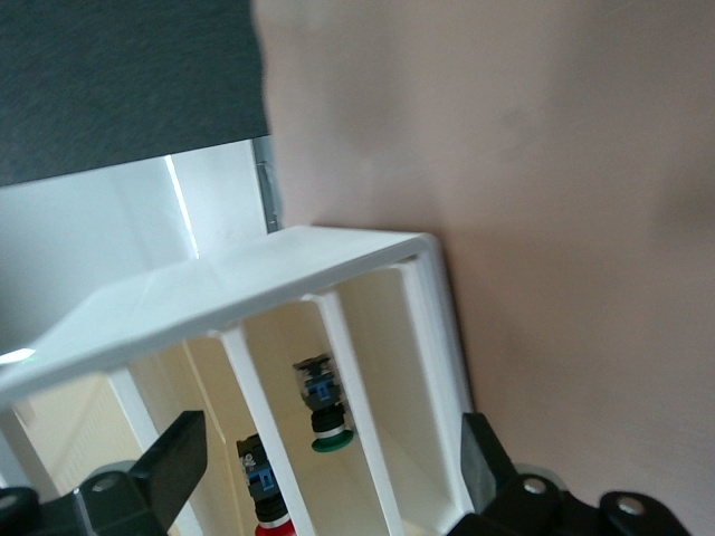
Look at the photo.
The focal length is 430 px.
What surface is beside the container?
A plain, pinkish-beige surface is beside it.
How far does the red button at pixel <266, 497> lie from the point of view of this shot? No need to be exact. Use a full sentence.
The z-distance from the camera to the red button at pixel <266, 497> is 343 mm.
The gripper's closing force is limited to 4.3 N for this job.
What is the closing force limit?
The closing force limit is 4.3 N.
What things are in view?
A white divided container, two push-button parts with red and green caps, a dark grey panel and black gripper fingers are in view.
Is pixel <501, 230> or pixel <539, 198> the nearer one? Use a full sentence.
Between pixel <539, 198> and pixel <501, 230>, the nearer to the camera turns out to be pixel <539, 198>.
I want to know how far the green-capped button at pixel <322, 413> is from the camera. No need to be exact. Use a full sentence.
The green-capped button at pixel <322, 413> is at a depth of 382 mm.
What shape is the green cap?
Round and flat
